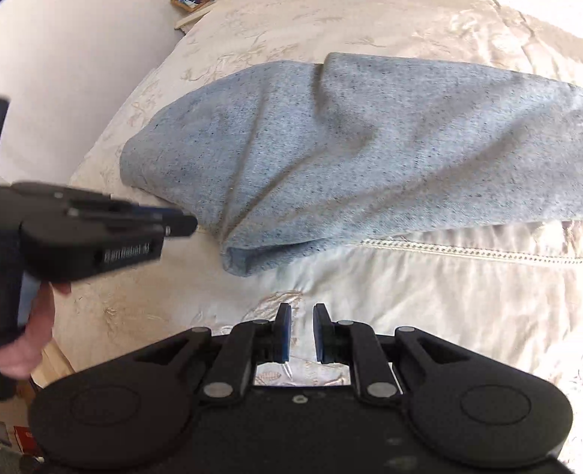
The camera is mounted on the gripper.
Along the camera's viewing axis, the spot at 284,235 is 204 millimeters out.
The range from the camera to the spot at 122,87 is 1137 millimeters.
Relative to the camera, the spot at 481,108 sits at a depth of 202 millimeters.
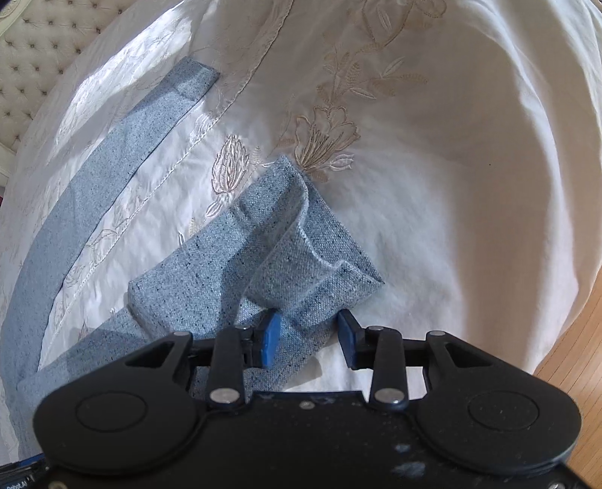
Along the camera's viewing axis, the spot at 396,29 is 126 millimeters out.
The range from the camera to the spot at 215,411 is 51 millimeters.
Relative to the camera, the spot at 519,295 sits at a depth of 119 millimeters.
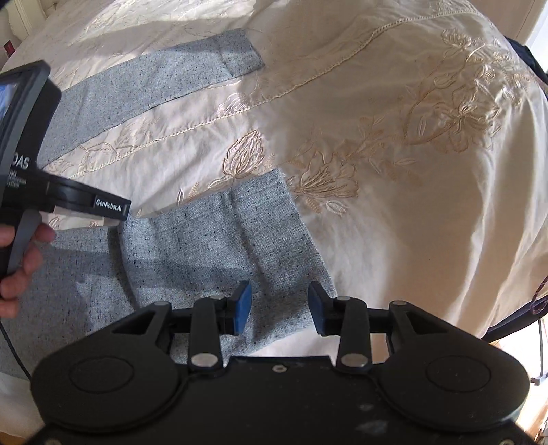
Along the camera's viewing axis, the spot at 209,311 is 83 millimeters out.
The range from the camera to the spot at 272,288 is 184 millimeters.
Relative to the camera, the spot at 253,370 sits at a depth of 55 millimeters.
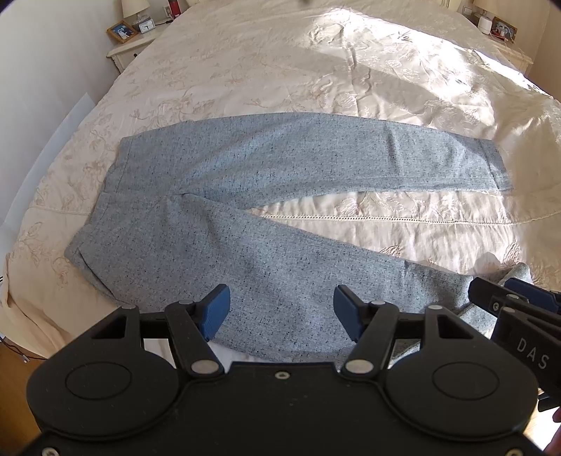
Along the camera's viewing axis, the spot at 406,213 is 399 millimeters out.
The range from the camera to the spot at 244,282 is 363 millimeters.
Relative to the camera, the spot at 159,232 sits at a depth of 400 millimeters.
